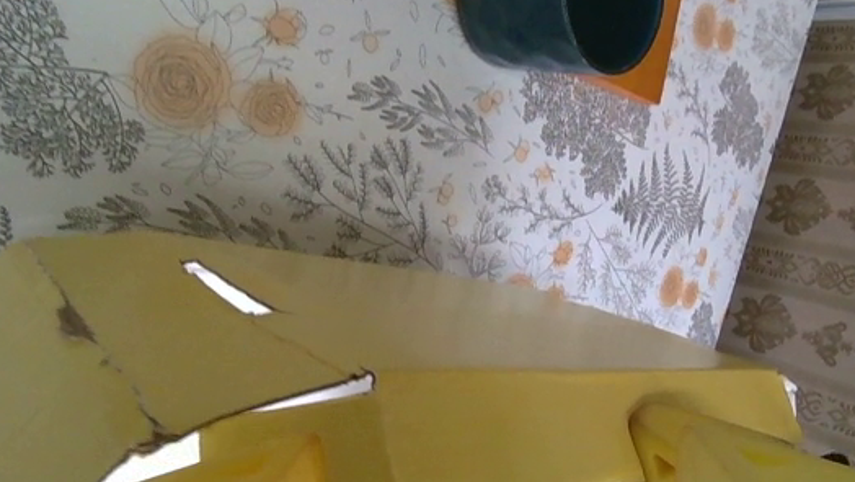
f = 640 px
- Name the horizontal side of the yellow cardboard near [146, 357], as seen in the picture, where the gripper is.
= right
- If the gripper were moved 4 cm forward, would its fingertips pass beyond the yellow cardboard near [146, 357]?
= yep
